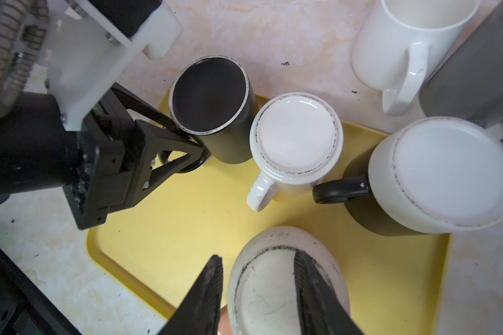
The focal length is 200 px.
If the photo were rotated a quarter turn clockwise, would the white mug at x=439, y=8 end up nearer the top or bottom?

bottom

If you pan a magnifier upward starting at the photo's bottom edge, which of the black mug at x=211, y=101 or the white mug at x=439, y=8 does it pass over first?

the black mug

If the photo is cropped starting at the upper edge, would the black mug at x=211, y=101 be removed before the white mug at x=439, y=8?

no

If the white mug at x=439, y=8 stays put and the black mug at x=211, y=101 is nudged sideways toward it, is the black mug at x=211, y=101 nudged left or right?

right

